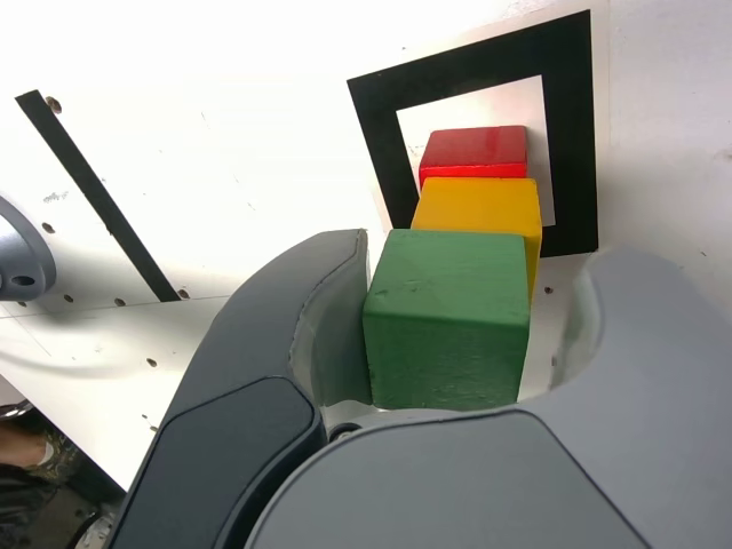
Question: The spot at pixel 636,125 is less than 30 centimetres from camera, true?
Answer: Yes

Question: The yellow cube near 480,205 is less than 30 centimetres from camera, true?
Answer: Yes

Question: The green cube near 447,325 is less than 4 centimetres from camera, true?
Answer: No

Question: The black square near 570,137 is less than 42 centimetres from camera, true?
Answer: Yes

